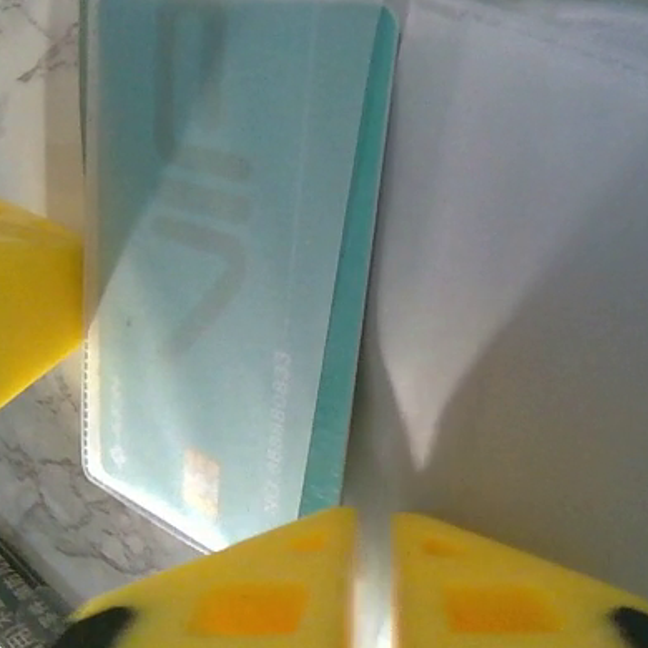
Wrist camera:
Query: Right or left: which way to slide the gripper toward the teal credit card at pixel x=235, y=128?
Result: left
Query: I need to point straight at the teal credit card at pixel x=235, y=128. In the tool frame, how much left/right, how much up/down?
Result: left by 2.0 cm, up by 5.4 cm
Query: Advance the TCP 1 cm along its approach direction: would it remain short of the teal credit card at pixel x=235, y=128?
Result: yes
